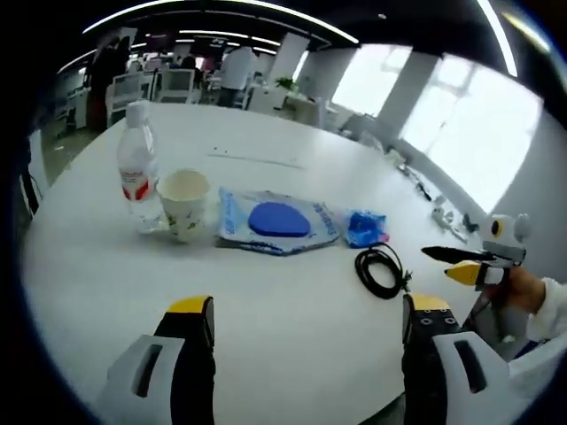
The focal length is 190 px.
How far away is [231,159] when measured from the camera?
0.43 metres

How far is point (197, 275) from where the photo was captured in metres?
0.20

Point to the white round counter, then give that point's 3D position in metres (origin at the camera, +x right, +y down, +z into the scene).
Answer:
(292, 336), at (-0.011, 0.139, 0.191)

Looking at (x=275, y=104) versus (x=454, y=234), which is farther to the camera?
(x=275, y=104)

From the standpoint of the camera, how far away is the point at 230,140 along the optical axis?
516 mm

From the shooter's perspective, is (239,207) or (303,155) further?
(303,155)

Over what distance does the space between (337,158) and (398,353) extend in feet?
2.25

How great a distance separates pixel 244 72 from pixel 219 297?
2.71m

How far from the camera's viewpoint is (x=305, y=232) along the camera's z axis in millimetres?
321

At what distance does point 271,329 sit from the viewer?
18.9cm

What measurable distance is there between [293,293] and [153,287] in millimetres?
184

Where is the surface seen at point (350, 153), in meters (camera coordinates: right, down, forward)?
(0.241, -0.324, 0.877)

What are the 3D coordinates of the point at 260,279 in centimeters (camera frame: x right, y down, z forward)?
(-5.4, 8.0, 23.6)

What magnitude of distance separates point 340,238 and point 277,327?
0.21 meters

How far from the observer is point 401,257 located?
0.39 meters

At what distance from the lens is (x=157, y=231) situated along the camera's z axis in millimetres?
215

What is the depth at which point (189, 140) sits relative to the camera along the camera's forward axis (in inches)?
17.11

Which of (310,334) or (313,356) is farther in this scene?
(310,334)
